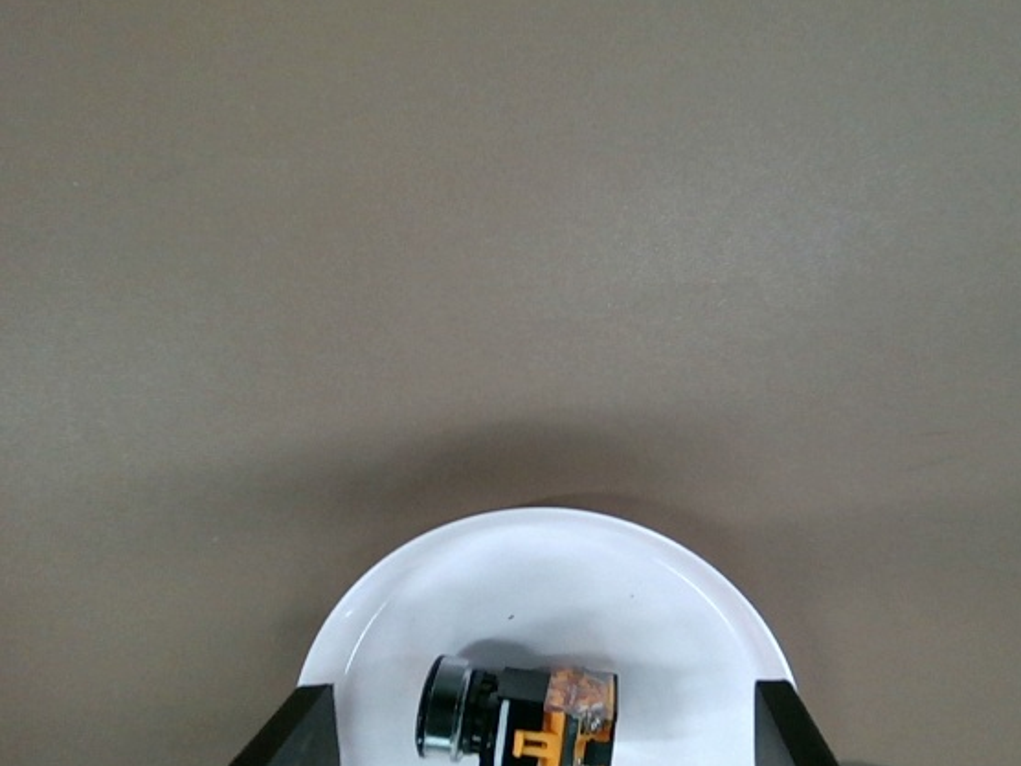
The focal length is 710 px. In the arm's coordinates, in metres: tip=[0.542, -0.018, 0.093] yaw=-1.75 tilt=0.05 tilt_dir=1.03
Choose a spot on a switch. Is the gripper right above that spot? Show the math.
Switch: pixel (516, 724)
Going straight down, the gripper lands at: (571, 573)
Offset right in the image ≈ -0.017 m
Offset up in the image ≈ -0.042 m
Image right, in the arm's axes = (cos(yaw), sin(yaw)) = (cos(-1.75), sin(-1.75)) = (-0.178, -0.984)
Image up, in the arm's axes = (-sin(yaw), cos(yaw)) = (0.984, -0.178)
Move = offset right × image right + offset up × image up = -0.017 × (-0.178, -0.984) + (-0.042) × (0.984, -0.178) = (-0.038, 0.024) m
Target = tip + move = (0.542, -0.018) + (-0.038, 0.024) = (0.504, 0.006) m
Length of the move = √((-0.038)² + 0.024²) = 0.045 m
Lined up (within 0.02 m)? 0.045 ≥ 0.02, so no
